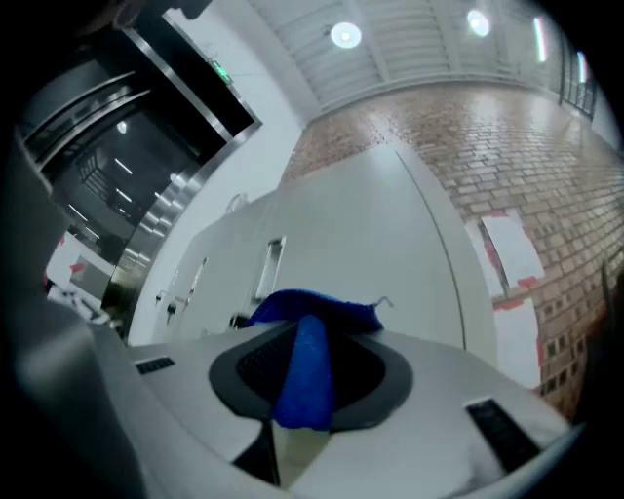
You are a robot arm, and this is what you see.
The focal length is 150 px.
<question>Which is closest to the camera between the spot at (292, 157) and the spot at (216, 252)?
A: the spot at (292, 157)
B: the spot at (216, 252)</question>
<answer>B</answer>
<question>Tell me how far into the scene the spot at (262, 289) sits, measured from the camera.
A: 8 inches
B: 4 inches
C: 2 inches
D: 1 inch</question>
<answer>A</answer>
<question>How distant is the spot at (251, 263) from the spot at (216, 252)?
A: 7 inches
B: 19 inches
C: 12 inches</question>
<answer>A</answer>
<question>How far does the spot at (327, 215) lie from the point of view of this shot?
A: 9 inches
B: 2 inches
C: 5 inches</question>
<answer>A</answer>
<question>How far does the spot at (251, 263) lie from the point of view of this shot?
A: 10 inches
B: 17 inches</question>
<answer>A</answer>
<question>what is distance of the spot at (299, 145) to the camera
A: 38 inches
B: 75 inches
C: 9 inches
D: 19 inches</question>
<answer>B</answer>
<question>What's the depth of the spot at (388, 169) in this frame?
A: 14 inches
B: 8 inches</question>
<answer>B</answer>
